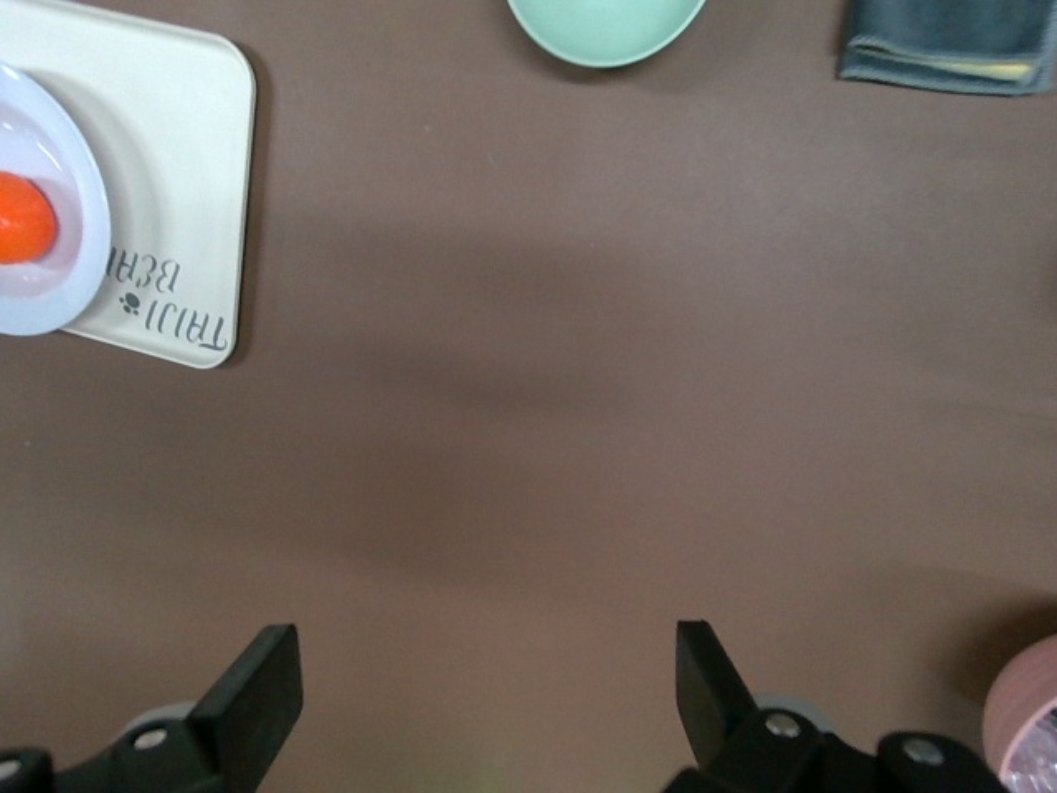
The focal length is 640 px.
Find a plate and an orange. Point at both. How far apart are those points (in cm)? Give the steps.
Plate: at (45, 289), depth ≈ 57.4 cm
Orange: at (27, 215), depth ≈ 51.9 cm
Difference across the image ≈ 5.8 cm
Depth difference = 57.4 − 51.9 = 5.5 cm
Straight-line distance = √(difference across the image² + depth difference²) = √(5.8² + 5.5²) = 8.0 cm
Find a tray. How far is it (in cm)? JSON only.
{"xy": [159, 94], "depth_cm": 50.6}
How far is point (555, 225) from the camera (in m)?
0.478
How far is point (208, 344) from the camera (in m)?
0.557
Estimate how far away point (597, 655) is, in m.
0.572
